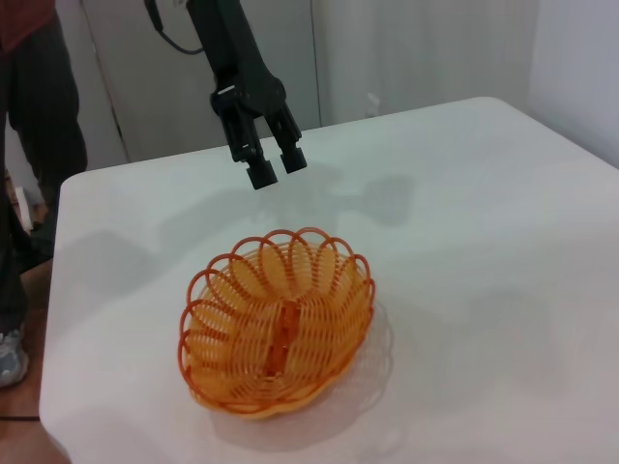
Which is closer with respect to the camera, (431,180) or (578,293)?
(578,293)

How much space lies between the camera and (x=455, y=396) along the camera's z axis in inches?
16.50

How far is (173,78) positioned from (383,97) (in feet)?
2.709

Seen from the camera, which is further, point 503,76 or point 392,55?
point 392,55

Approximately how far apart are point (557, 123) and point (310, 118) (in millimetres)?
1442

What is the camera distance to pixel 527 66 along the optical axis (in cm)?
85.5

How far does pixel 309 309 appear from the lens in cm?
49.0

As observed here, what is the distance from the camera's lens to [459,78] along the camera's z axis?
3.499 feet

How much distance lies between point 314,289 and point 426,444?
168 mm

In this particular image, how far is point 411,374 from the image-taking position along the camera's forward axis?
1.434 ft

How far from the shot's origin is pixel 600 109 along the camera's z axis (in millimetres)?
723

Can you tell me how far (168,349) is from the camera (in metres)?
0.471

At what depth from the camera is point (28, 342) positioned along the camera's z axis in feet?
5.833

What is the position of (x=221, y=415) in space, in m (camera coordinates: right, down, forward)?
(-0.066, 0.128, 0.415)

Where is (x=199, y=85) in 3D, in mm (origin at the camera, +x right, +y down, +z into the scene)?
(-395, -505, 2001)

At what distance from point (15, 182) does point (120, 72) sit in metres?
0.620

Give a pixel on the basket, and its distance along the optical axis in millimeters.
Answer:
(279, 319), 487 millimeters

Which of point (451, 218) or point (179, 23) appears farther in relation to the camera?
point (179, 23)

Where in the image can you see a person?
[29, 145]
